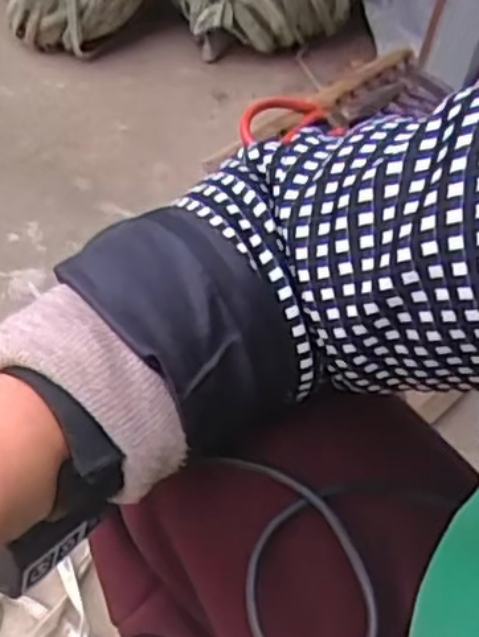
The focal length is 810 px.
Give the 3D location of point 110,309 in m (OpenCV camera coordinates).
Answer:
(-0.046, -0.003, 0.288)

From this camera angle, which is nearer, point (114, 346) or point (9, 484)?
point (9, 484)

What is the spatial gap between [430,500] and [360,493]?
0.114 feet

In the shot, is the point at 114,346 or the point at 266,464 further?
the point at 266,464

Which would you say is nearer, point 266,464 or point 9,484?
point 9,484

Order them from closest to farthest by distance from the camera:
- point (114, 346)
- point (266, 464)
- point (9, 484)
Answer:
1. point (9, 484)
2. point (114, 346)
3. point (266, 464)

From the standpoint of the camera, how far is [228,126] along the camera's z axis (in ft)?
4.499

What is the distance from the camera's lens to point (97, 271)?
0.994 feet

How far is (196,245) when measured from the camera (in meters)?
0.313

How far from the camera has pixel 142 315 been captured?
289mm

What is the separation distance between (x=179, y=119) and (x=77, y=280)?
1121 mm

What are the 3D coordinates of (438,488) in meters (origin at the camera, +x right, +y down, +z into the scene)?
(0.096, 0.083, 0.400)

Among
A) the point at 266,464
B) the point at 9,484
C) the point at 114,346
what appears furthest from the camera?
the point at 266,464

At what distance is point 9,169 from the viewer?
1.220m

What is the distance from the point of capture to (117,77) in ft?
4.721

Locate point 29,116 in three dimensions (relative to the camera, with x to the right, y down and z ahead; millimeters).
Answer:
(-346, -330, 1334)

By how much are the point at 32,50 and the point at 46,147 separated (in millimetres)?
358

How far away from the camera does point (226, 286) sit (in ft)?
1.012

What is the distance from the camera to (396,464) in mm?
408

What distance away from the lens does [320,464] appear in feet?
1.264

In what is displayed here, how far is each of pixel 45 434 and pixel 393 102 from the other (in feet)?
2.315

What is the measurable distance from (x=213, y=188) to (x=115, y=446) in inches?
4.57

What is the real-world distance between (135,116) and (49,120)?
142 millimetres
